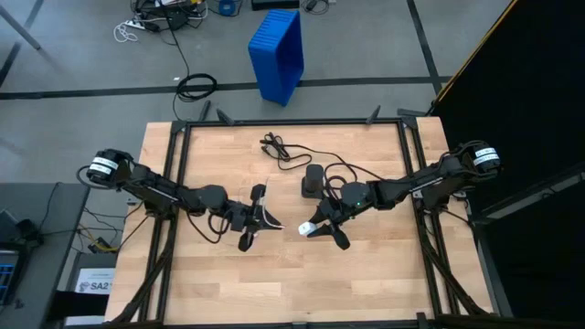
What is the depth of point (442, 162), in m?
0.699
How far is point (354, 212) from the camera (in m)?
0.812
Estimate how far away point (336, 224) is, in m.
0.825
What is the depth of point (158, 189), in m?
0.731
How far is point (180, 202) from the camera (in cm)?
80.0
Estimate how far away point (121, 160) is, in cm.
72.1
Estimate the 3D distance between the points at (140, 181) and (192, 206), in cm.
15.6
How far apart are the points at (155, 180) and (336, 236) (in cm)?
48.8
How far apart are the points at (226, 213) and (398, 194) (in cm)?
46.7
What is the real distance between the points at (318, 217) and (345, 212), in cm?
9.3
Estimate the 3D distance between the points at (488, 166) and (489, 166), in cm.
0.2
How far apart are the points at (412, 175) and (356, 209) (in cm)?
17.4
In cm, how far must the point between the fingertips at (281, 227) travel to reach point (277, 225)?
1.3
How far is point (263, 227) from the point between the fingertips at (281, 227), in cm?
4.8
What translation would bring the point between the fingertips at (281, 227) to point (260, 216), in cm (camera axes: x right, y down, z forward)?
-5.4, -3.2, -1.2
